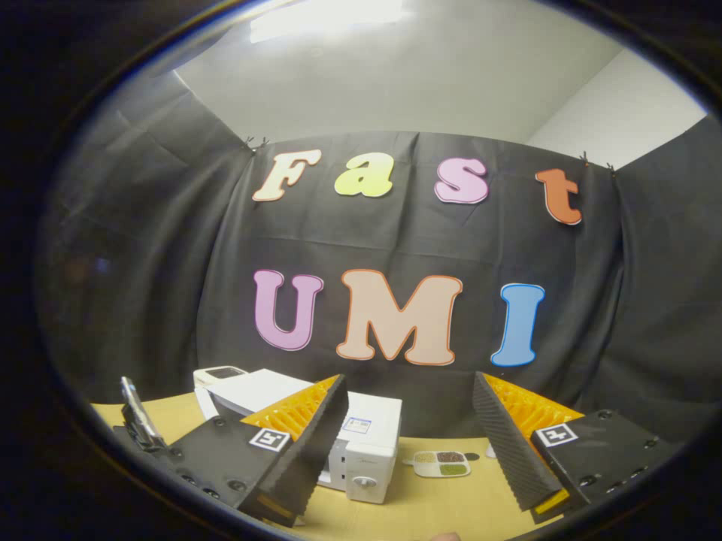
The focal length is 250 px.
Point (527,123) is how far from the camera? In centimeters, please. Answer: 123.7 centimeters, roughly.
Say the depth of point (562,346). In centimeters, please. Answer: Roughly 56.1 centimeters.
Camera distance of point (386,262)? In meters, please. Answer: About 0.770 meters from the camera.
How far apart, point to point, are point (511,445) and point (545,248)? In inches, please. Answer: 32.4 inches
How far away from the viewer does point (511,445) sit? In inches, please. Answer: 2.2 inches or so.
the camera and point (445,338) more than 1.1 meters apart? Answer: No
